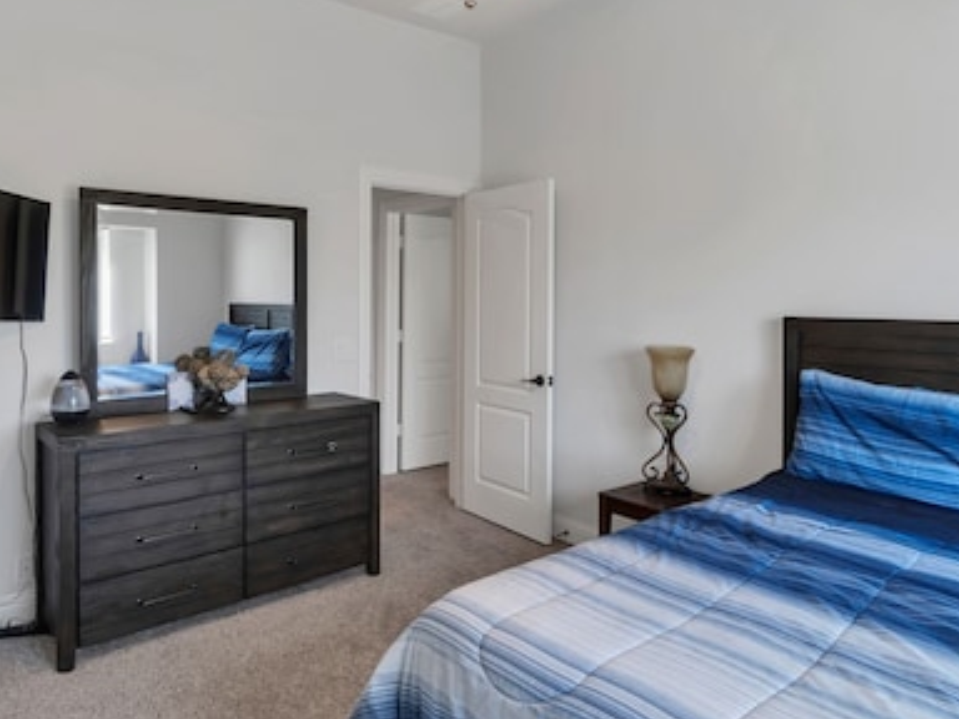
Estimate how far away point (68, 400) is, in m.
2.85
